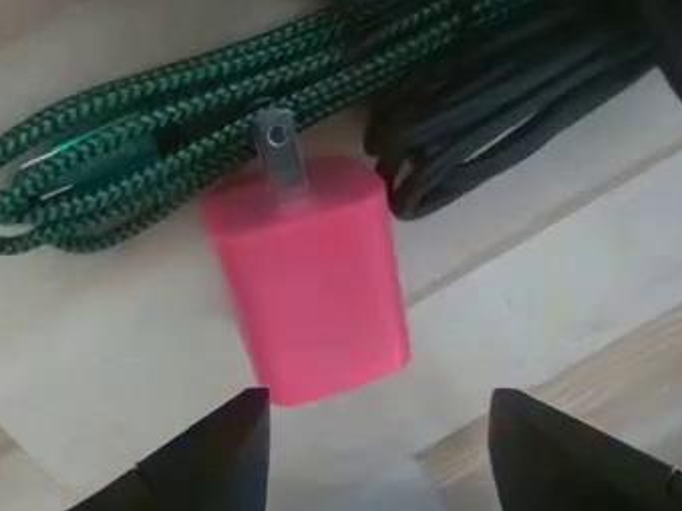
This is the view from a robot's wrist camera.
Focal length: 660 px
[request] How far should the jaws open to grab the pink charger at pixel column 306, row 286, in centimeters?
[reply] 3.2 centimeters
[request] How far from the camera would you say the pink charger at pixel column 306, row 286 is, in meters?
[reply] 0.118 meters
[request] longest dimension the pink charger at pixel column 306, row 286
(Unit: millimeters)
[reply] 55 millimeters
